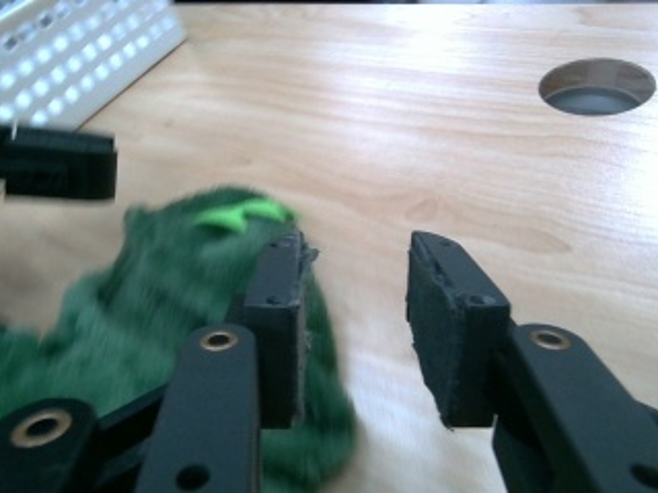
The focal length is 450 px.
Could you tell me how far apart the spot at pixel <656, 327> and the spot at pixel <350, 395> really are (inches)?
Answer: 3.9 in.
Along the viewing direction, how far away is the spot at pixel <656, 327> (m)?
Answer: 0.141 m.
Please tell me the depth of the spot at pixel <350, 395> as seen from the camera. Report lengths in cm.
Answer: 15.0 cm.
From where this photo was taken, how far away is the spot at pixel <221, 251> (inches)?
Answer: 6.6 in.
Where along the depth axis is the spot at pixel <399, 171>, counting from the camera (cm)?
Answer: 21.5 cm.
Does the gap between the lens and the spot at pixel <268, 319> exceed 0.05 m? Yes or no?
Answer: Yes.
